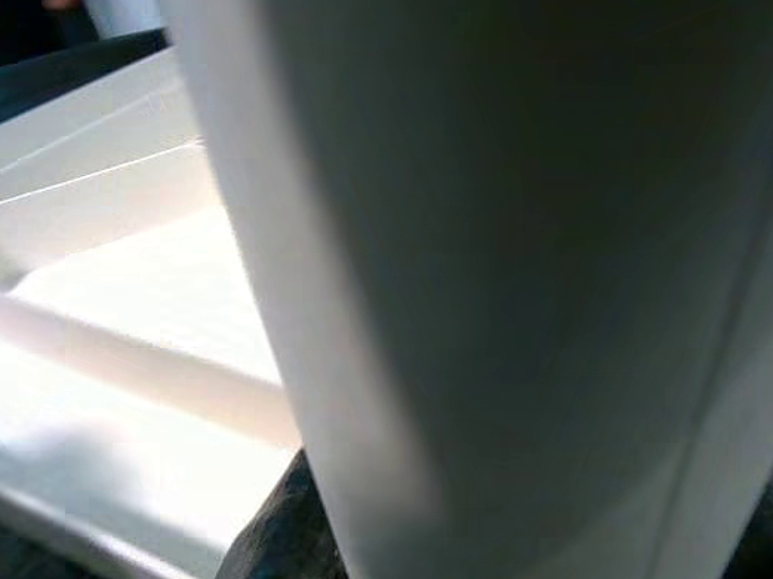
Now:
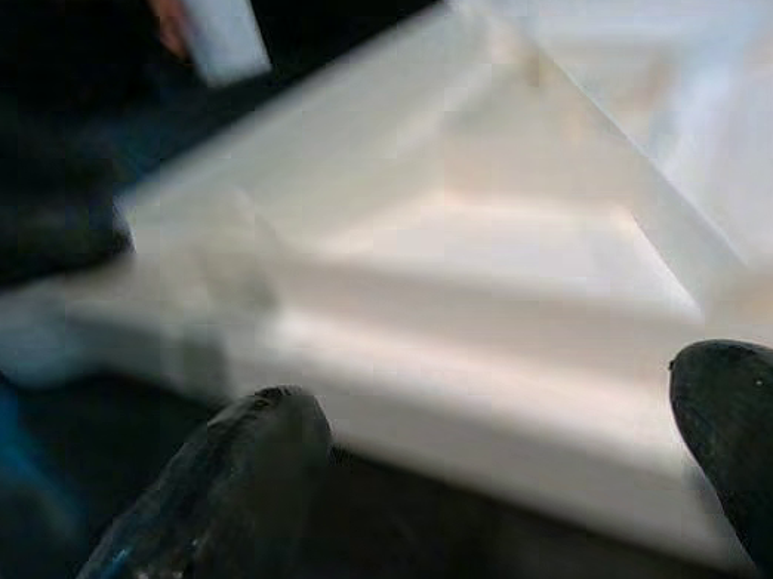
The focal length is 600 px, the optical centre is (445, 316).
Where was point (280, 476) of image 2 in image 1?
on the gripper
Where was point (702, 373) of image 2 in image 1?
on the gripper
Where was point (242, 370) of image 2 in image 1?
out of view
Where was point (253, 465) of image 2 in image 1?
on the gripper
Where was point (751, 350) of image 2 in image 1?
on the gripper
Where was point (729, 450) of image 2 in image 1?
on the gripper
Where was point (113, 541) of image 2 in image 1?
on the gripper
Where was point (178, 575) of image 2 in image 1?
on the gripper
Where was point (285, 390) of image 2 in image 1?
on the gripper
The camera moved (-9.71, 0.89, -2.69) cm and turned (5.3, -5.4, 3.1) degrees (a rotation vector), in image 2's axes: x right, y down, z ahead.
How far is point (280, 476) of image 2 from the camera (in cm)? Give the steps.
Match in image 1: it moves with the camera, so can't triangulate
Depth ≈ 8.2 cm
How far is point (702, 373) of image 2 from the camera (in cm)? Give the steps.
Match in image 1: it moves with the camera, so can't triangulate
Depth ≈ 9.4 cm
